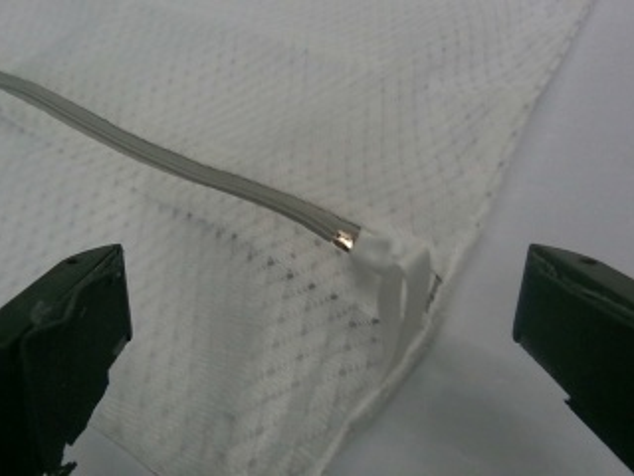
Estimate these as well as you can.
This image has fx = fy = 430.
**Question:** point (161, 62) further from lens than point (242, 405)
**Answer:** yes

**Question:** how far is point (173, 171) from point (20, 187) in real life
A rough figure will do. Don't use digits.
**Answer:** six centimetres

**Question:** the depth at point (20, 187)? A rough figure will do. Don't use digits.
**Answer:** sixteen centimetres

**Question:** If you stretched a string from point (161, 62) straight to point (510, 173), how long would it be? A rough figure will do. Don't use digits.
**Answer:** sixteen centimetres

